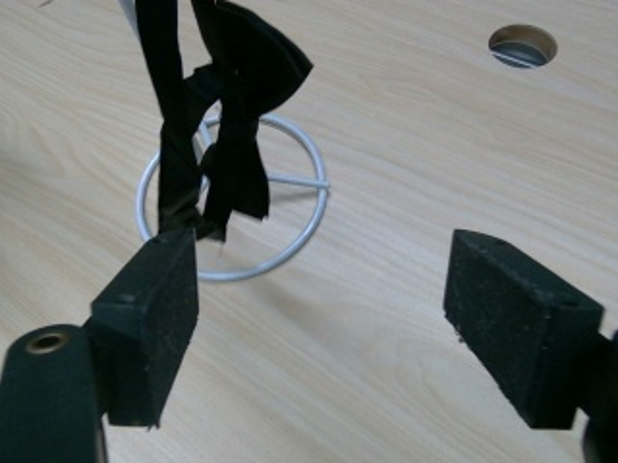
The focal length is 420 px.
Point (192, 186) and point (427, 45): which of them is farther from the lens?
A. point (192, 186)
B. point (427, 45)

B. point (427, 45)

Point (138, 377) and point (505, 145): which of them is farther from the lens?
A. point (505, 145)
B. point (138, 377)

A. point (505, 145)

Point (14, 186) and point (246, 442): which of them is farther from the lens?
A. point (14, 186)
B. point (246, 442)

A. point (14, 186)

